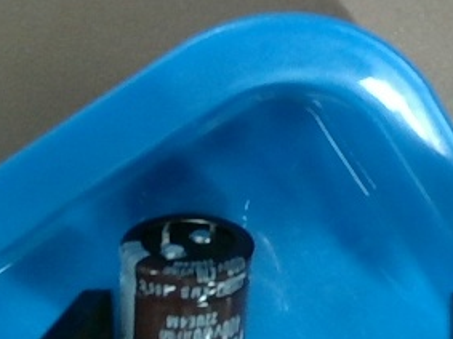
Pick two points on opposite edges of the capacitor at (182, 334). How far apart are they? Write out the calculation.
True size ≈ 2.7 cm
Edges: (118, 331), (244, 337)
Apparent size = √((244 - 118)² + (337 - 331)²) = 126 px
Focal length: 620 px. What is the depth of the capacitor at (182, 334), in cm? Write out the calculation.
Depth = focal length · true size / apparent size = 620 · 2.7 / 126 = 13.3 cm
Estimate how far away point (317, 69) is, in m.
0.120
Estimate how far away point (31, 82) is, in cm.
14.3
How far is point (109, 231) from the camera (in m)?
0.152
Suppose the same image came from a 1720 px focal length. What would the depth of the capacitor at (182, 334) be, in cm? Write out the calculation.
Depth = focal length · true size / apparent size = 1720 · 2.7 / 126 = 36.9 cm
